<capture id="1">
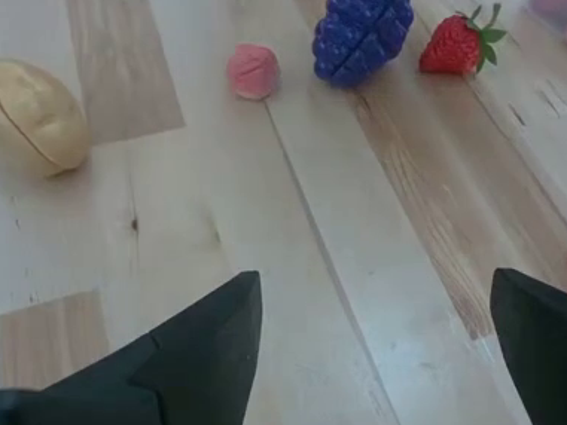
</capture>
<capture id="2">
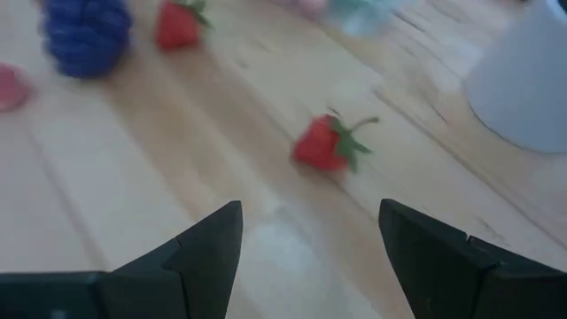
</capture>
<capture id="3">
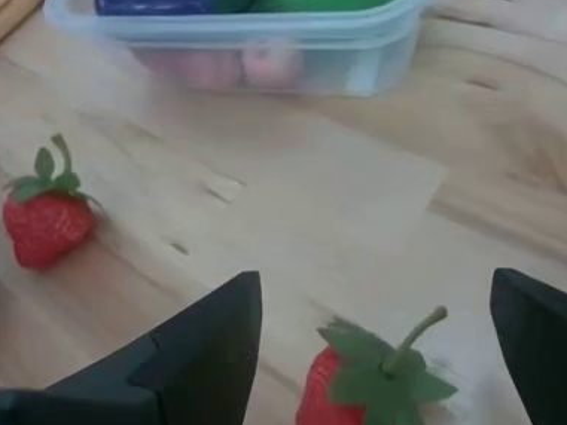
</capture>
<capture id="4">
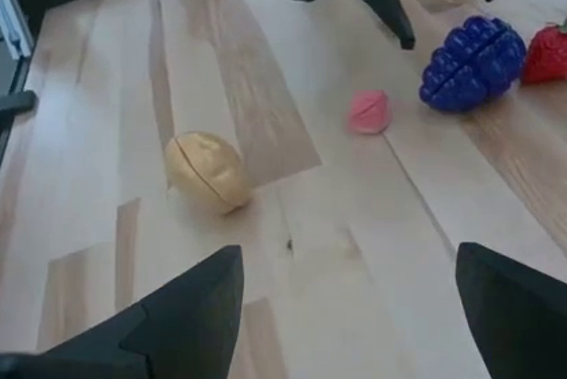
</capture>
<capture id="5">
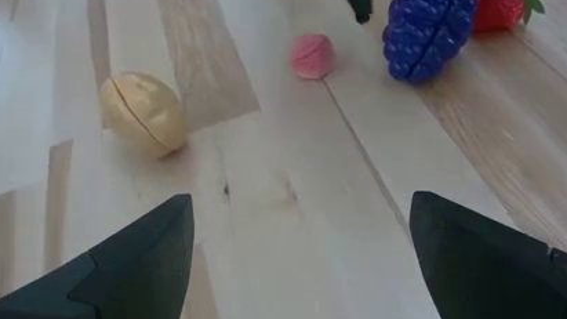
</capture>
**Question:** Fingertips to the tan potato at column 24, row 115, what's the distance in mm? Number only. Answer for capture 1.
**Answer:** 170

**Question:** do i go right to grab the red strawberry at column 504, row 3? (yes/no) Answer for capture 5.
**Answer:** Yes

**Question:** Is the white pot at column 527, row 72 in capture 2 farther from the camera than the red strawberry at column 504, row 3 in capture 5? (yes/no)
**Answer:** No

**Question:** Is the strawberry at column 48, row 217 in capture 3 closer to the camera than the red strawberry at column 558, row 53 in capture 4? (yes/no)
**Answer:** Yes

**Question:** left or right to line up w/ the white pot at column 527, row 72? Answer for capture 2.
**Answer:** right

